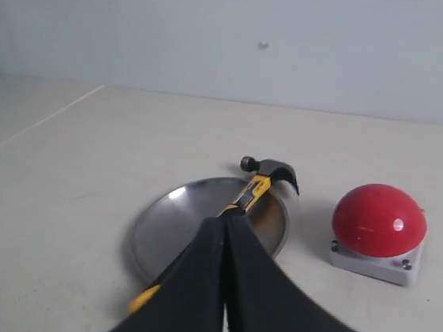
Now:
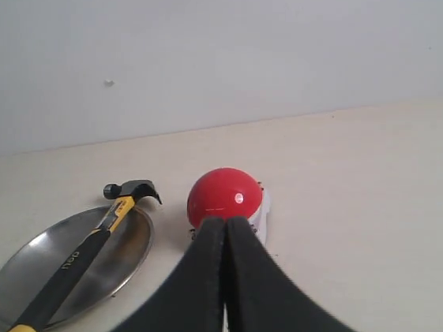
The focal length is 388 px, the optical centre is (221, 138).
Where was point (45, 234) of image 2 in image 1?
[184, 189]
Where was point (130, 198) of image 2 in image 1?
[268, 179]
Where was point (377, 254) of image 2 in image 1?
out of view
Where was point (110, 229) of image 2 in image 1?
[246, 209]
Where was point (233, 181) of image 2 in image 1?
[394, 204]
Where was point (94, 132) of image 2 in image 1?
[234, 93]
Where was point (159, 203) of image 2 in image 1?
[297, 193]
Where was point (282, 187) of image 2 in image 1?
[442, 216]
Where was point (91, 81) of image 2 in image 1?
[245, 43]
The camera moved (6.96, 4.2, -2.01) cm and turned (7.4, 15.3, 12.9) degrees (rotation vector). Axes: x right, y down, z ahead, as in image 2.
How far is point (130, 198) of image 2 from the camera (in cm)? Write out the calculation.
Same point in image 1: (268, 179)
Lens distortion: small
With the camera's turn undone = (268, 179) rotated by (-7.4, -15.3, -12.9) degrees = (178, 230)
Parallax in x = 178 − 130 = 48 px
Pixels from centre = 178 − 221 = -43 px
Depth = (focal length × move right − pixels from centre × move ahead) ÷ parallax = (388 × 6.96 − (-43) × (-2.01)) ÷ 48 = (2700.48 − 86.43) ÷ 48 = 2614.05 ÷ 48 = 54.5 cm
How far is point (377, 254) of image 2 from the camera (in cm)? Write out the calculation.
Same point in image 1: out of view, so can't triangulate
Depth ≈ 38.8 cm
